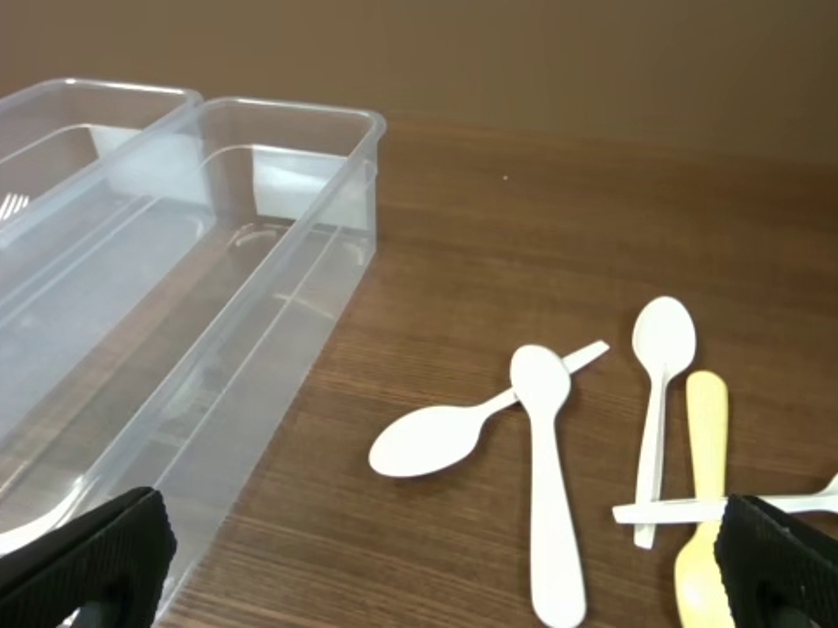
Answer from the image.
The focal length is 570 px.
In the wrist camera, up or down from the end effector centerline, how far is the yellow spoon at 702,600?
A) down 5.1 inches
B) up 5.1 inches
A
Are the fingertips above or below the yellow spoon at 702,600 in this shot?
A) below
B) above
B
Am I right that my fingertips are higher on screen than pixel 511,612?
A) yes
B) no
A
